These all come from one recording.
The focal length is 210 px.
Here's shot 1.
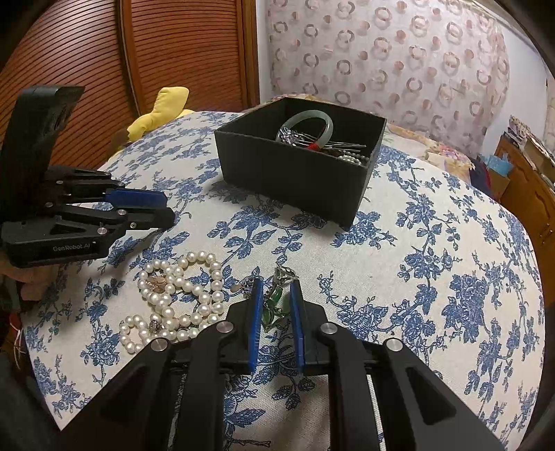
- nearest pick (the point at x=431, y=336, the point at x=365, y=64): the point at x=431, y=336
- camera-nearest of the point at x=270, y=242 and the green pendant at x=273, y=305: the green pendant at x=273, y=305
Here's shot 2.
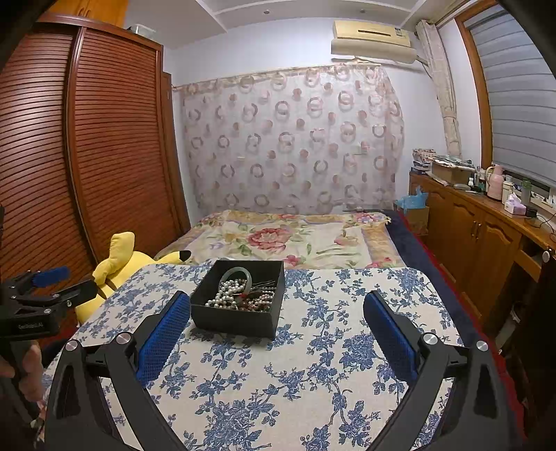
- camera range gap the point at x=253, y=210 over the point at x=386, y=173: 16.4 inches
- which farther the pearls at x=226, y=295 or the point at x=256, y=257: the point at x=256, y=257
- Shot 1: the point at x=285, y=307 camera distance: 4.9 inches
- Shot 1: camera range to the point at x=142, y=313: 4.7 inches
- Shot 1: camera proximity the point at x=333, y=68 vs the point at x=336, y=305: the point at x=336, y=305
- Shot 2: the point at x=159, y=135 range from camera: 44.9 inches
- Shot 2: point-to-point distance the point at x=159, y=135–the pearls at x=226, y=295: 50.6 inches
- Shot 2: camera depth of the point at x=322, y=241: 46.0 inches
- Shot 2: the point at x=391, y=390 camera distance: 6.9 inches
